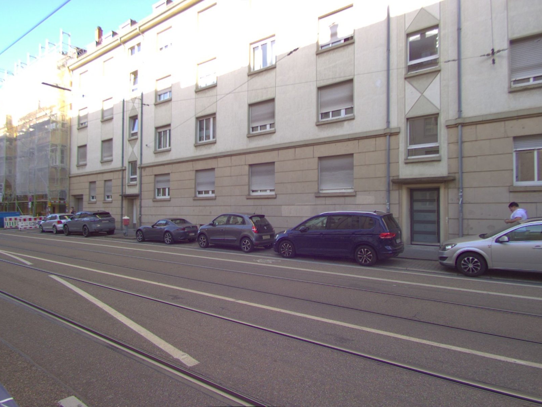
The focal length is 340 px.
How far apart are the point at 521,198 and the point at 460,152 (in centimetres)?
235

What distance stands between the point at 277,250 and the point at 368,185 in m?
5.04

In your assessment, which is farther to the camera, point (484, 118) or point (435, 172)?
point (435, 172)

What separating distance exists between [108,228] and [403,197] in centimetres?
1734

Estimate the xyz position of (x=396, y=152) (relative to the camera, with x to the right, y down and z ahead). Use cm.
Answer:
(501, -199, 1396)

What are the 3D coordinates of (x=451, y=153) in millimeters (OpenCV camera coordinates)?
(6579, -1782, 12866)

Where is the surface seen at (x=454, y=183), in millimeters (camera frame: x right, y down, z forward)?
(6645, -715, 12789)

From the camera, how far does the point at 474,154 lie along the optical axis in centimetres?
1247

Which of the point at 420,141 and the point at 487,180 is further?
the point at 420,141

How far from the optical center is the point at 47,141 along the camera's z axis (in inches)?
1128

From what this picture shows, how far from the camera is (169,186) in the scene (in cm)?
2221

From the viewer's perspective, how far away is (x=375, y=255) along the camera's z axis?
10.4 m

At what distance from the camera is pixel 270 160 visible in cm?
1734

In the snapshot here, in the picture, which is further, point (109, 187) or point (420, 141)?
point (109, 187)

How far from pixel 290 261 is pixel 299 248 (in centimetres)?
67

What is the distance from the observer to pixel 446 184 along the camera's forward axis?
42.5 feet

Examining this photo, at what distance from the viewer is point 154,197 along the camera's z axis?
75.0ft

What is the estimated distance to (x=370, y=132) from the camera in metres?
14.5

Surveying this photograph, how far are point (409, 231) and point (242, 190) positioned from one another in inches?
335

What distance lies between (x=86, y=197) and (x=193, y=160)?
44.6 feet

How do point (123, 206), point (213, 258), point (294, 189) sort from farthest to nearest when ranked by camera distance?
point (123, 206), point (294, 189), point (213, 258)

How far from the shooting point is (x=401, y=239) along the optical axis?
10.9 metres

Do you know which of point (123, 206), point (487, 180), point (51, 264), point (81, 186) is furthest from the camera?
point (81, 186)
